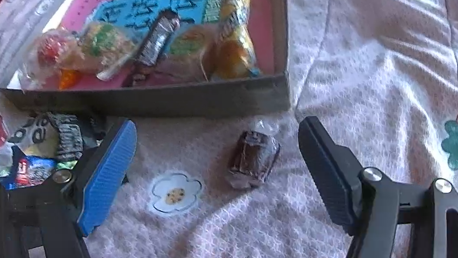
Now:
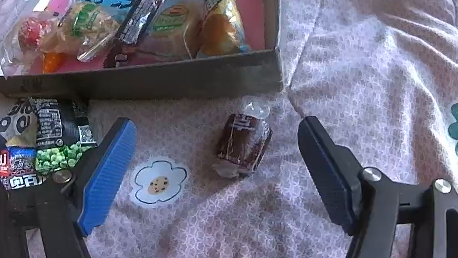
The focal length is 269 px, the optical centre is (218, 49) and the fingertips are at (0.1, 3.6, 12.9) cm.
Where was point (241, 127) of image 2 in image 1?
[253, 143]
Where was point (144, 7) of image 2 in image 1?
[161, 30]
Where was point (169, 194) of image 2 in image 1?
[185, 204]
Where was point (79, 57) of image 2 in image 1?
[98, 75]
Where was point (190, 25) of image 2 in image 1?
[206, 50]
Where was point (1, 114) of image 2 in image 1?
[16, 125]
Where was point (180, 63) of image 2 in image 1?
[196, 84]
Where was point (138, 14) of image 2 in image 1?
[155, 37]
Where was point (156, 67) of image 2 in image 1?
[174, 88]
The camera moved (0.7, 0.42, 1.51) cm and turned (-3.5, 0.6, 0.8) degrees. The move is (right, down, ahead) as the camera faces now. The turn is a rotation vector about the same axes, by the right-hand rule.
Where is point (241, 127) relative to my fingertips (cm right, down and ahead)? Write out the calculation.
Match in image 1: (253, 143)
Lens distortion: small
Corrected for the turn = (253, 143) rotated by (3.5, -0.6, -0.8) degrees = (251, 124)
Parallax in x = 251 - 241 = 10 px
Pixels from centre = 251 - 218 = 33 px
Depth = (focal length · move right - pixels from centre · move ahead) / parallax = (269 · 0.7 - 33 · 1.51) / 10 = (188.3 - 49.83) / 10 = 138.47 / 10 = 13.8 cm
Right of the camera = (x - centre x) · depth / focal length = (241 - 218) · 13.8 / 269 = 1.2 cm
Down from the camera = (y - centre y) · depth / focal length = (127 - 49) · 13.8 / 269 = 4.0 cm
From the fingertips = (right, down, depth) - fingertips = (1.2, 4.0, 13.8) - (0.1, 3.6, 12.9) = (1.1, 0.4, 0.9) cm
Would closing now pinch that exact spot? maybe
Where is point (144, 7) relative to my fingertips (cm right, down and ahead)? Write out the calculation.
Match in image 1: (161, 30)
Lens distortion: too large to triangulate
Estimated depth ≈ 19.1 cm
Right of the camera ≈ -5.5 cm
Down from the camera ≈ -3.1 cm
From the fingertips = (right, down, depth) - fingertips = (-5.5, -3.1, 19.1) - (0.1, 3.6, 12.9) = (-5.6, -6.7, 6.2) cm
Would closing now pinch that exact spot? no
